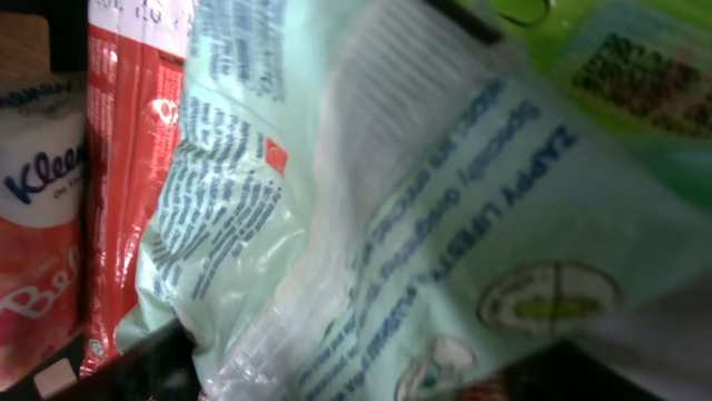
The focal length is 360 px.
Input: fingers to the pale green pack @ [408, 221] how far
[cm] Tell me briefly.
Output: From the fingertips, the distance to the pale green pack @ [408, 221] comes to 4.0 cm.
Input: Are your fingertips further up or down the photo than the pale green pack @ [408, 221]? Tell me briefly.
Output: The fingertips are further down in the photo.
